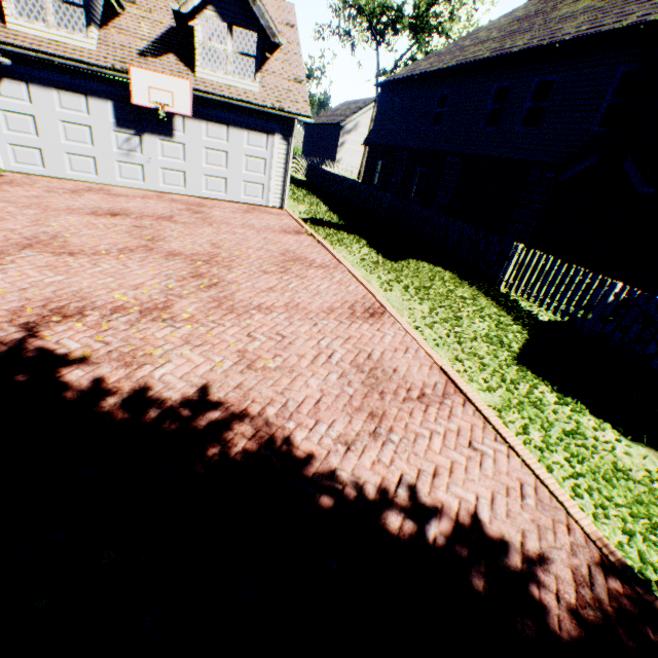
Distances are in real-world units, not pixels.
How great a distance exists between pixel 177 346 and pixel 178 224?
620 cm

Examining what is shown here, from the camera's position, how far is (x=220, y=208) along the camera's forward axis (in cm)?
1231

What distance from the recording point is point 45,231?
727cm

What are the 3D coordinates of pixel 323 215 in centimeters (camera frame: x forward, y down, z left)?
(1424, -492, 24)

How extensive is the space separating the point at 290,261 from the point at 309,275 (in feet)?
2.86

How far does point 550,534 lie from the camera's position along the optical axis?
3.59 meters

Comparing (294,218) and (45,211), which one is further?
(294,218)

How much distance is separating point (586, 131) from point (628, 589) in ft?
40.4

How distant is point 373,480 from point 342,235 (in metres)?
9.49

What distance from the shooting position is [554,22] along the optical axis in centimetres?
1261

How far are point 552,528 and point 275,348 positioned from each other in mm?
4168

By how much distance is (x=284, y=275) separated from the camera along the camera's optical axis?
780 cm

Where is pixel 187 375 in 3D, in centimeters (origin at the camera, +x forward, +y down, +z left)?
(436, 62, 187)

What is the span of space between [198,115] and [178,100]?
877 mm

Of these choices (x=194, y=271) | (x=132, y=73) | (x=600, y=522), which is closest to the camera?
(x=600, y=522)

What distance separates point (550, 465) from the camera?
4406 millimetres

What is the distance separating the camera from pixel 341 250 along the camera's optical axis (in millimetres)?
10492

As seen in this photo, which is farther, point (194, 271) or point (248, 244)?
point (248, 244)

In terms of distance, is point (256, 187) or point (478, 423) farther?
point (256, 187)

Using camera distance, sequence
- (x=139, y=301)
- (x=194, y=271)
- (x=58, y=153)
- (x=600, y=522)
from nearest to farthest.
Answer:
(x=600, y=522)
(x=139, y=301)
(x=194, y=271)
(x=58, y=153)

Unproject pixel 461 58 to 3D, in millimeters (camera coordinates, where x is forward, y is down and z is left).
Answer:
(15711, -12937, -6309)

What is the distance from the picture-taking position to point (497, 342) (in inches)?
274

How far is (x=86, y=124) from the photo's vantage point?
10.9 meters
